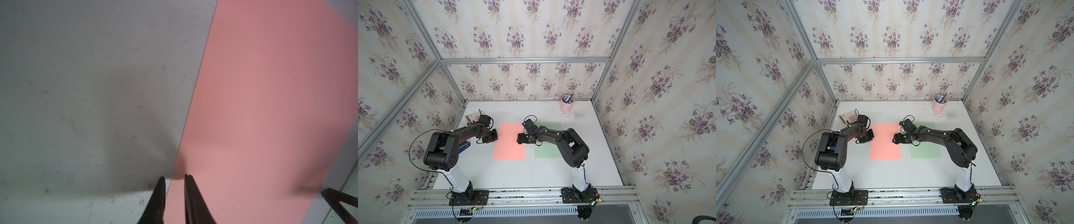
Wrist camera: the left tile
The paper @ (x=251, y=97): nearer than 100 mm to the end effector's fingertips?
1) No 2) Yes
2

